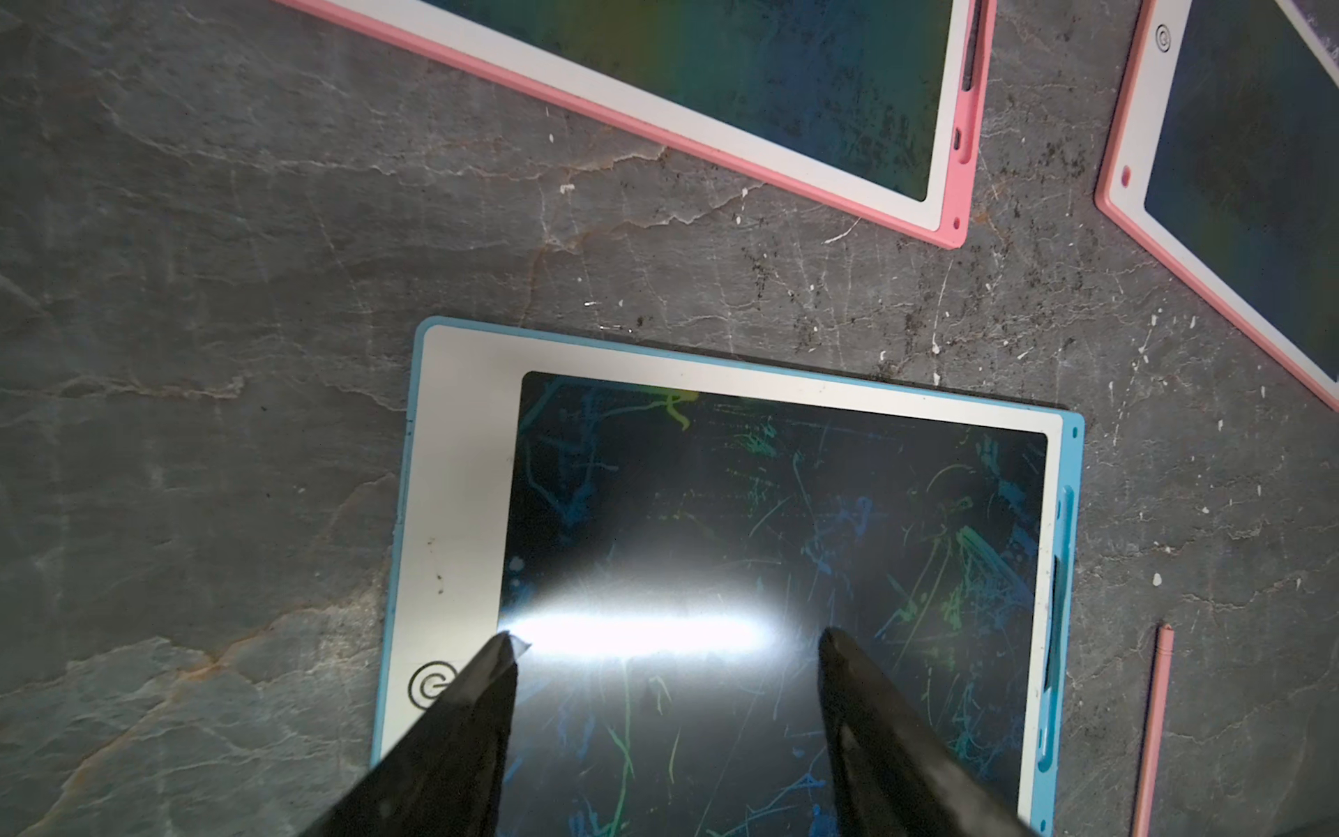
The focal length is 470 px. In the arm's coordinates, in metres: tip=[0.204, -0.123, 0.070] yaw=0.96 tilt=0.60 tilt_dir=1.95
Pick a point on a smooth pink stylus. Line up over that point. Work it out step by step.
Smooth pink stylus: at (1164, 632)
Where the gripper would land: (605, 579)
Error right in the image ≈ 0.297 m
Error up in the image ≈ -0.061 m
Image right, in the arm's axes = (cos(yaw), sin(yaw)) = (cos(0.96), sin(0.96)) = (0.574, 0.819)
Image up, in the arm's axes = (-sin(yaw), cos(yaw)) = (-0.819, 0.574)
Move = error right × image right + error up × image up = 0.297 × (0.574, 0.819) + (-0.061) × (-0.819, 0.574) = (0.220, 0.208) m
New position = tip + move = (0.204, -0.123) + (0.220, 0.208) = (0.424, 0.085) m
Distance to move = √(0.220² + 0.208²) = 0.303 m
Lined up already (within 0.02 m)? 0.303 ≥ 0.02, so no
